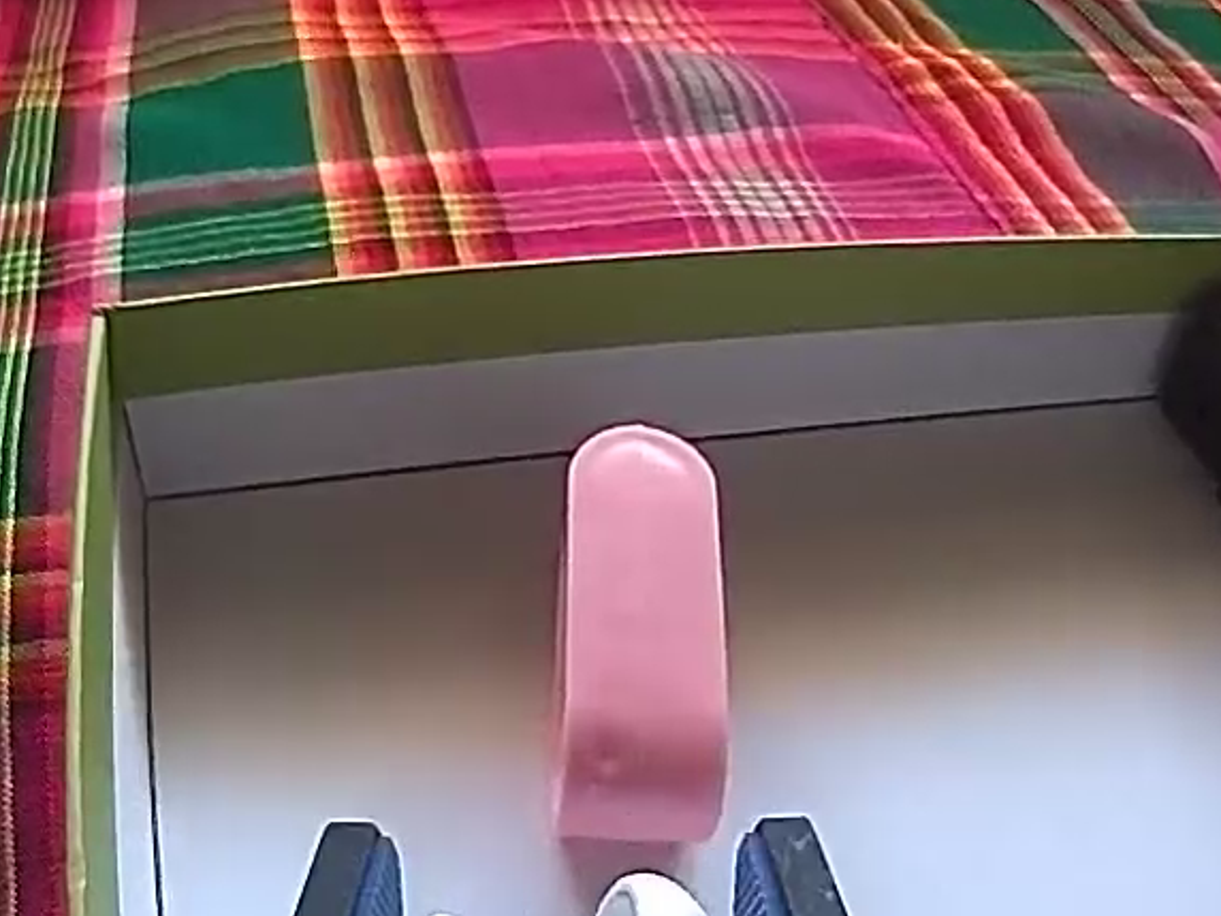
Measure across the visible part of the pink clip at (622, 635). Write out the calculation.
Actual size ≈ 1.8 cm
Endpoints: (558, 635), (724, 635)
Apparent size = 724 − 558 = 166 px
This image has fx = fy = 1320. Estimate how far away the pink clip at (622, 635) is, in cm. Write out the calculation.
Distance = focal length × actual size / apparent size = 1320 × 1.8 / 166 = 14.3 cm
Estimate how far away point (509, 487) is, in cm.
18.4
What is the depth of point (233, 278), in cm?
21.1
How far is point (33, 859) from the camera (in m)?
0.144
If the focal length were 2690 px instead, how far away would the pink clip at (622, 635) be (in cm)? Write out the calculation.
Distance = focal length × actual size / apparent size = 2690 × 1.8 / 166 = 29.2 cm
